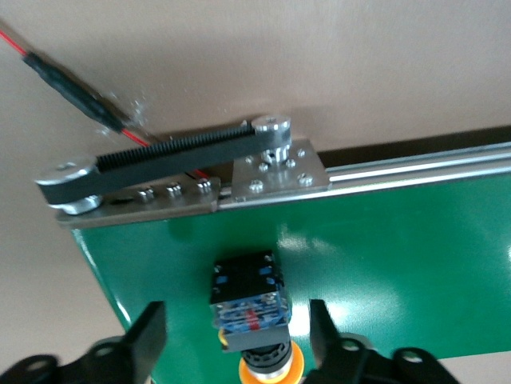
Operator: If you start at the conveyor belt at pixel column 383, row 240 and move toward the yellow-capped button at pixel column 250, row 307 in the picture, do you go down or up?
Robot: down
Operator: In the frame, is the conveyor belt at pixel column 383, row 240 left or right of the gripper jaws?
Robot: right
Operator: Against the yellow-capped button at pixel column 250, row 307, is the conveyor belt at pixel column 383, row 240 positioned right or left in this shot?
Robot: right
